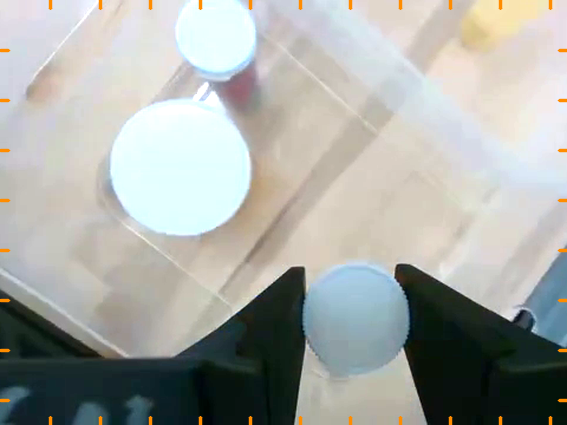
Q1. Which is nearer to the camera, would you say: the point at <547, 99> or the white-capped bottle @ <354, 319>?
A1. The white-capped bottle @ <354, 319>.

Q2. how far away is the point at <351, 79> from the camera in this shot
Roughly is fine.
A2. 20 cm.

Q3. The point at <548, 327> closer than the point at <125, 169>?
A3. No.

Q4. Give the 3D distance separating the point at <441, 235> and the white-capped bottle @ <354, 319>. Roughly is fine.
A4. 13 cm.

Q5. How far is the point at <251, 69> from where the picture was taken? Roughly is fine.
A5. 17 cm.

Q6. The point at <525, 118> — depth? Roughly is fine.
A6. 20 cm.

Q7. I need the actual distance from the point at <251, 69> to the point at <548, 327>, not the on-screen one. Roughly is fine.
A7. 22 cm.

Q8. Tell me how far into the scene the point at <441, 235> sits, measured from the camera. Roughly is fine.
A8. 20 cm.

